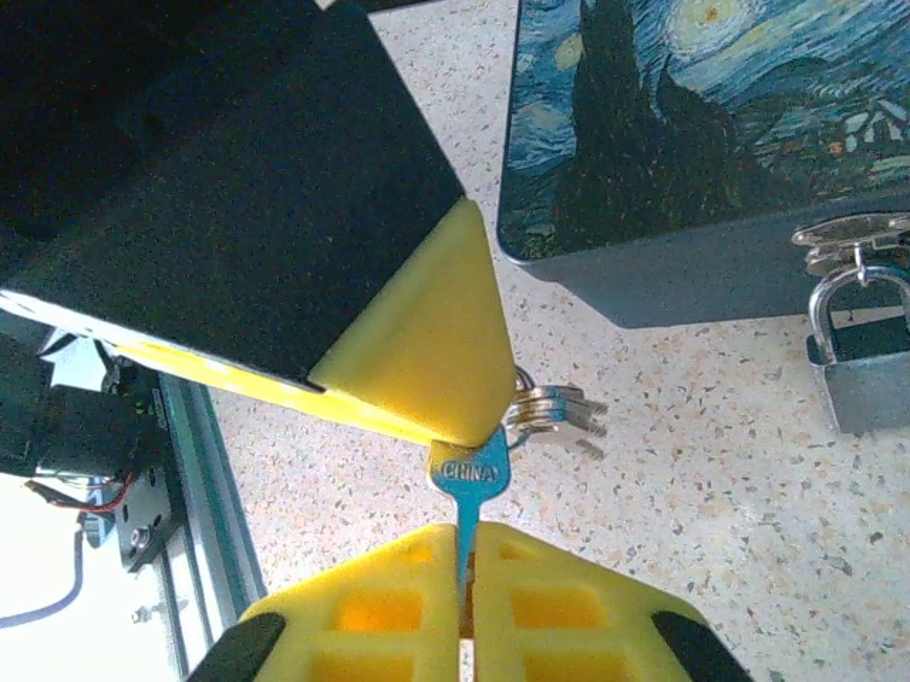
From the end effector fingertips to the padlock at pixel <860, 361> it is 11.6 centimeters.
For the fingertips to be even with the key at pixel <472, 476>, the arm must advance 0.7 centimeters.
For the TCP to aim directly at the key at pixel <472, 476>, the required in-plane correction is 0.1 centimeters to the right and 1.0 centimeters up.
